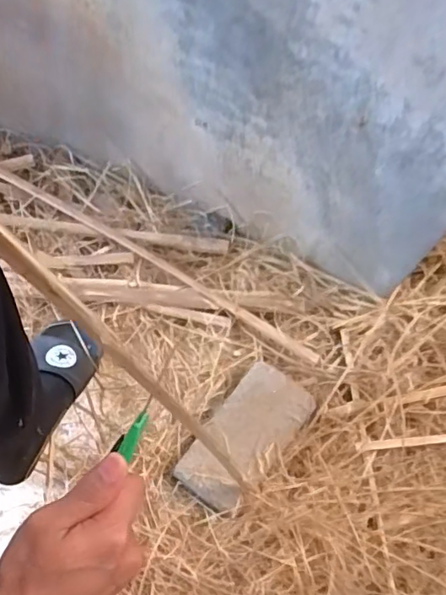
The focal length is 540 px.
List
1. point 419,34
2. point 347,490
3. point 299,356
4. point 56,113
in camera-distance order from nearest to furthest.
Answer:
point 419,34, point 347,490, point 299,356, point 56,113

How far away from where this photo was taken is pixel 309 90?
0.76 m

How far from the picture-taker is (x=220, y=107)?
835 mm

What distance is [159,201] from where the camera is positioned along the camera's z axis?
99.8 centimetres

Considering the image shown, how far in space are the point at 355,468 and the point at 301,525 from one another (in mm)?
129

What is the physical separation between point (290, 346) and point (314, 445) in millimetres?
162

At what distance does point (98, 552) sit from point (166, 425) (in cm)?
52.5

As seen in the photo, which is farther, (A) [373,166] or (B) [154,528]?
(A) [373,166]

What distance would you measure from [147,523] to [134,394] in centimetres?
20.7

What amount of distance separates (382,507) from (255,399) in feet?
0.75

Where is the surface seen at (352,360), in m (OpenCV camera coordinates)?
(0.188, 0.111, 0.894)

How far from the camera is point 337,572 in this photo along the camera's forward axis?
26.93 inches

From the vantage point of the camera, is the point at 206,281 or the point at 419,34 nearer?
the point at 419,34

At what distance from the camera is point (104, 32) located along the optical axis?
0.83 meters

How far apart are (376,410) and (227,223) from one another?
0.37m

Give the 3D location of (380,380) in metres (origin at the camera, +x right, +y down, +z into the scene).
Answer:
(0.219, 0.135, 0.853)

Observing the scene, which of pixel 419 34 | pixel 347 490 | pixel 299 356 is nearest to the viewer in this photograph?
pixel 419 34

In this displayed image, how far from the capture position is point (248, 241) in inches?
37.99

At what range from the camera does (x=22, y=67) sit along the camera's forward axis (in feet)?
3.10

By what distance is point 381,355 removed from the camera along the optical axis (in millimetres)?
899

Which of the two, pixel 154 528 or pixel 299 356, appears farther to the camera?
pixel 299 356

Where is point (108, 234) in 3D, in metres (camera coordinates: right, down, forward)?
(-0.195, -0.091, 0.943)

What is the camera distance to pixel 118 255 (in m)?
0.92
